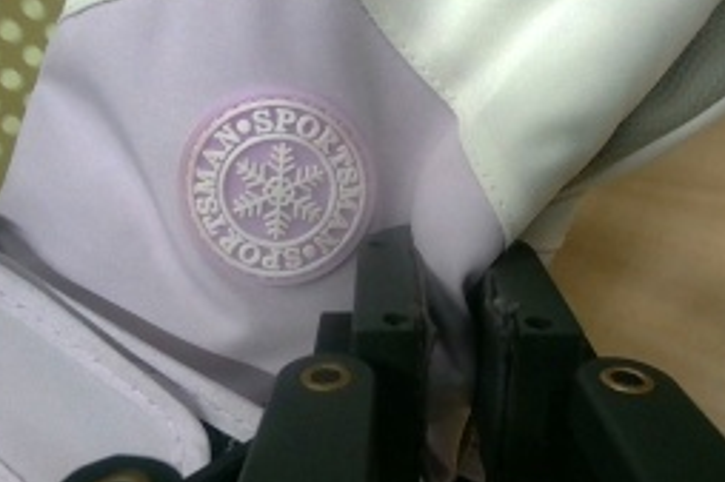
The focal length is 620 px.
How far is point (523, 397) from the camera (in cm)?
7.8
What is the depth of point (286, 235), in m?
0.10
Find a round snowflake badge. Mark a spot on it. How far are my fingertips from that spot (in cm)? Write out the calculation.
Where the fingertips would meet: at (427, 289), depth ≈ 11.2 cm
Round snowflake badge: at (278, 192), depth ≈ 9.7 cm
Ahead = object depth − fingertip depth = 9.7 − 11.2 = -1.5 cm
Right of the fingertips ≈ -2.4 cm
Down from the fingertips ≈ -1.6 cm
Distance = √(ahead² + right² + down²) = √((-1.5)² + (-2.4)² + (-1.6)²) = 3.3 cm
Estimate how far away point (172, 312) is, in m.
0.11
